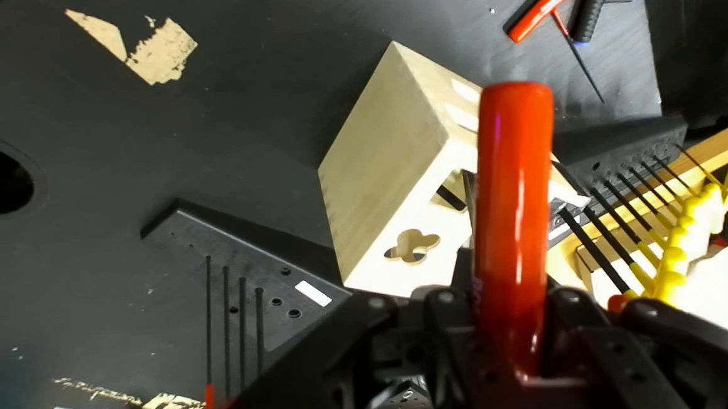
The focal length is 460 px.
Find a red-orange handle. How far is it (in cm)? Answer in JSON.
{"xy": [516, 206], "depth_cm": 11.9}
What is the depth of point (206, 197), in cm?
42.5
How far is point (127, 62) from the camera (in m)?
0.327
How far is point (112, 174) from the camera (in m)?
0.384
